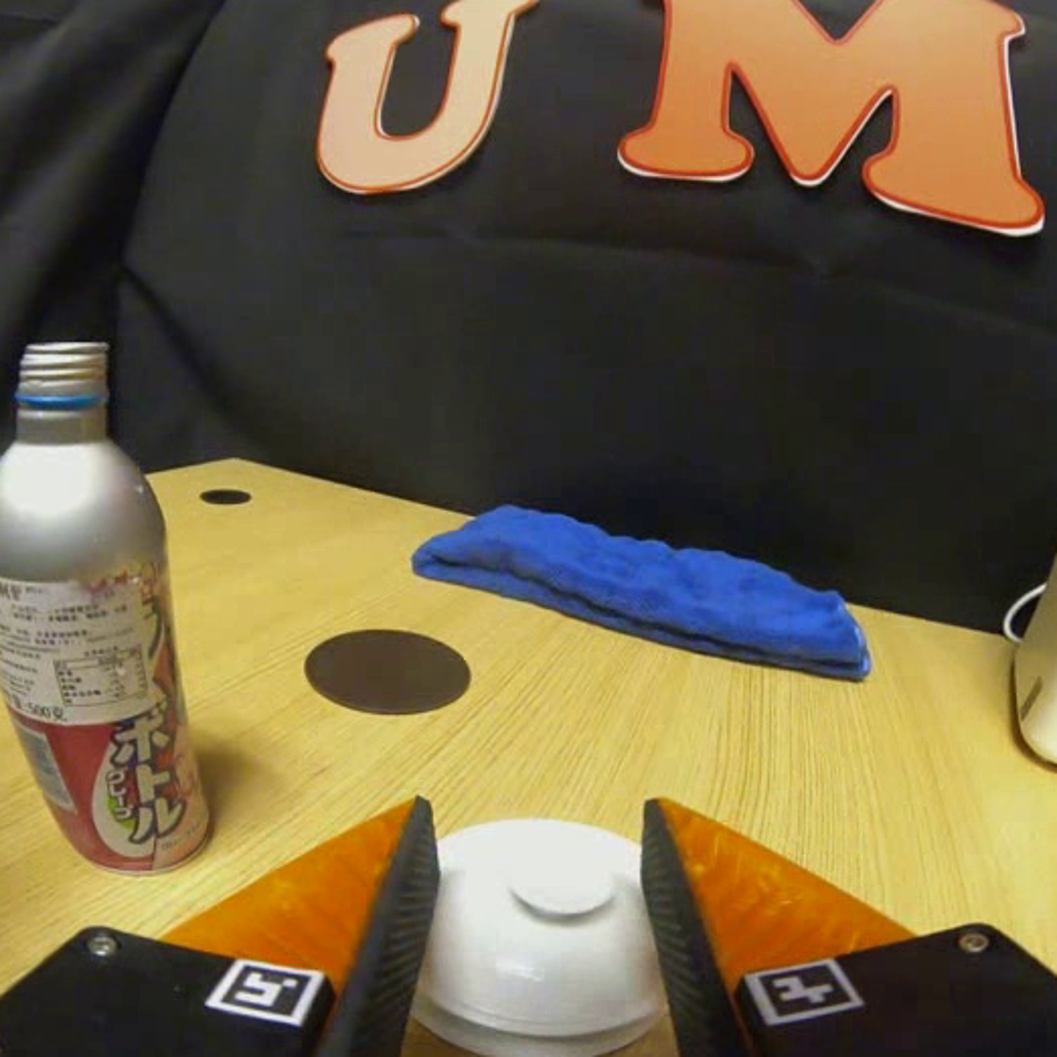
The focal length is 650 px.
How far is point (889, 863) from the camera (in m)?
0.227
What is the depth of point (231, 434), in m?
0.800
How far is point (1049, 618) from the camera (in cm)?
36.0
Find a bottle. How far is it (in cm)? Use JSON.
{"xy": [65, 511], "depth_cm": 13.5}
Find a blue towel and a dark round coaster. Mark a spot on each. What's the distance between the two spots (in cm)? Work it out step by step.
Blue towel: pixel (713, 602), depth ≈ 47.6 cm
Dark round coaster: pixel (397, 673), depth ≈ 36.6 cm
Difference in the image plane ≈ 21.8 cm
Depth difference = 47.6 − 36.6 = 11.0 cm
Straight-line distance = √(difference in the image plane² + depth difference²) = √(21.8² + 11.0²) = 24.4 cm
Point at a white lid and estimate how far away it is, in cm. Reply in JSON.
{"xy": [541, 987], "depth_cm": 10.7}
